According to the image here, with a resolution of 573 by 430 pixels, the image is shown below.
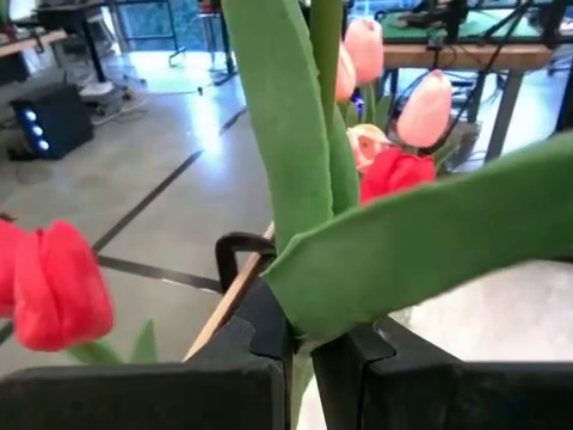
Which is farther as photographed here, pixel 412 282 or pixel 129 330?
pixel 129 330

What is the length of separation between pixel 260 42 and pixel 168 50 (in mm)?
5363

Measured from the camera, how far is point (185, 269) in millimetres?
1847

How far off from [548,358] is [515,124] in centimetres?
289.6

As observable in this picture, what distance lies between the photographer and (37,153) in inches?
118.36

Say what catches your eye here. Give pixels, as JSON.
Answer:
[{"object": "held tulip", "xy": [326, 133]}]

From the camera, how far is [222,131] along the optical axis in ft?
10.605

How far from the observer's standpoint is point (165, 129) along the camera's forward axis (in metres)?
3.380

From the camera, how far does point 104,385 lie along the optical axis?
0.034 metres

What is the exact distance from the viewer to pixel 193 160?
2.820 meters

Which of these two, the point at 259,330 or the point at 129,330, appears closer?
the point at 259,330

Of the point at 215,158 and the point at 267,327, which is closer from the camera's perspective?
the point at 267,327

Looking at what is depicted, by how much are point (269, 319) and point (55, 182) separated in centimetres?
311.5

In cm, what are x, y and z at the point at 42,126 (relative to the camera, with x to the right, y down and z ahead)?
(-188.1, -68.5, 285.4)

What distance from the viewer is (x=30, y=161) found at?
3000mm

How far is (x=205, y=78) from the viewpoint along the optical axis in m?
4.424

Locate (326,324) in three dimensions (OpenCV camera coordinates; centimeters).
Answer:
(0.8, 2.2, 7.7)
